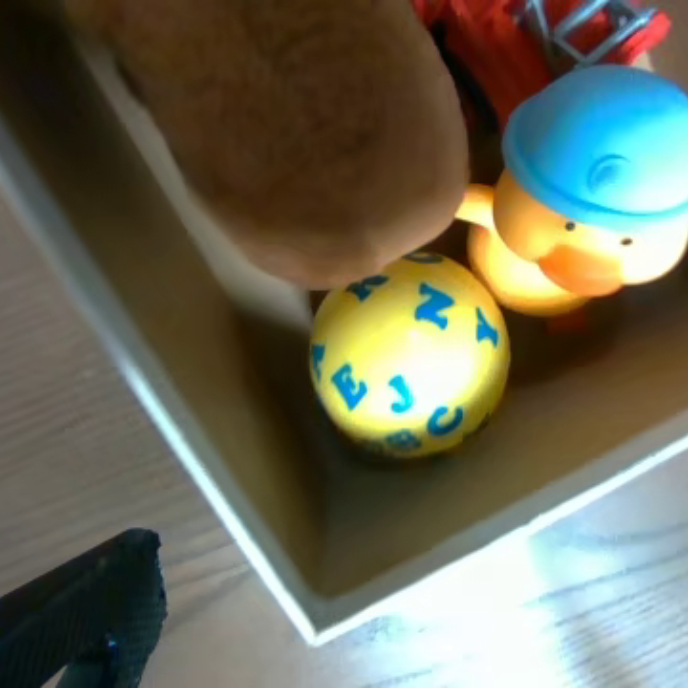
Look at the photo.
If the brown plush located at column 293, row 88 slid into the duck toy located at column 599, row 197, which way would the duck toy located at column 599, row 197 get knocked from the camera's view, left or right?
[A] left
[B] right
B
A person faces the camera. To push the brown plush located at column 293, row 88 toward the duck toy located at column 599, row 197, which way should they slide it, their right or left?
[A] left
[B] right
A
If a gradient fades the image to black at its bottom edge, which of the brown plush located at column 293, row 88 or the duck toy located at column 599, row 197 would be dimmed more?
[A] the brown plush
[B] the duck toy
B
